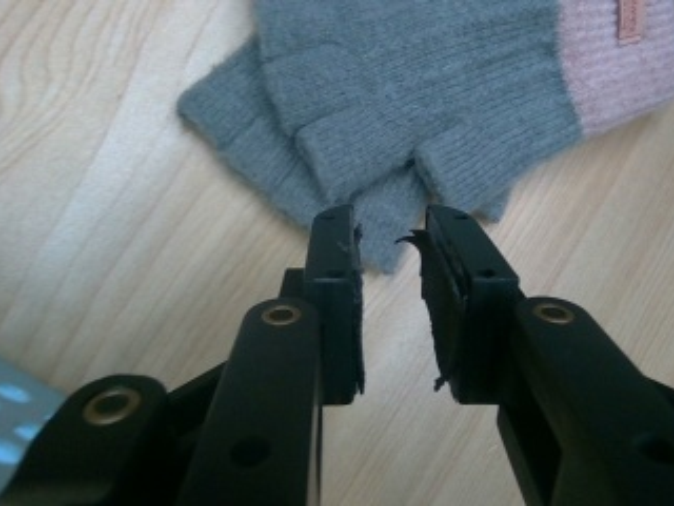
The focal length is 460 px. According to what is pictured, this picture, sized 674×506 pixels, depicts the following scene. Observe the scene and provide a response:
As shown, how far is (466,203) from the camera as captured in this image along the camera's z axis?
163 millimetres

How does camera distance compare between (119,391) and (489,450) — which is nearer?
(119,391)

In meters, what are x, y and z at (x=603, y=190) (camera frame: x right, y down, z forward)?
(0.110, -0.026, 0.182)

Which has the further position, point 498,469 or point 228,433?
point 498,469

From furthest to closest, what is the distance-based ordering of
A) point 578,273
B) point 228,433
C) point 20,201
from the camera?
point 578,273 → point 20,201 → point 228,433

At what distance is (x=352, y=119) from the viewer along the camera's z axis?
0.16 metres

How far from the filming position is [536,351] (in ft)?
0.22

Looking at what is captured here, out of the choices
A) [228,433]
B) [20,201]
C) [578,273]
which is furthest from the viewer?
[578,273]

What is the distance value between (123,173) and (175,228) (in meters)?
0.03

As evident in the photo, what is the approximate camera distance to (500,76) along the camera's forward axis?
0.533 ft

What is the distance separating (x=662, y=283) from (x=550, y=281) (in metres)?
0.05

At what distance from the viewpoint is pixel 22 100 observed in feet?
0.51

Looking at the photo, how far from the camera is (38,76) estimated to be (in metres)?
0.16

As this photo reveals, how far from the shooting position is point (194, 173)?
0.16 metres

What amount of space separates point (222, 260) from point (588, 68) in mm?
147

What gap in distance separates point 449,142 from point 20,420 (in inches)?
5.83

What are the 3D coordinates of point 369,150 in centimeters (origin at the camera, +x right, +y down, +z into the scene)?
(1.1, -3.5, 15.6)

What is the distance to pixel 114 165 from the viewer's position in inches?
6.11

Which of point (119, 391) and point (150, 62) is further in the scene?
point (150, 62)

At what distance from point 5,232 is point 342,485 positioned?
0.443ft

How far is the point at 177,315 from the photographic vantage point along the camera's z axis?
152mm

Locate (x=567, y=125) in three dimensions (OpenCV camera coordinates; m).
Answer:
(0.085, -0.047, 0.163)

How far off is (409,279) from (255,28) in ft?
0.35
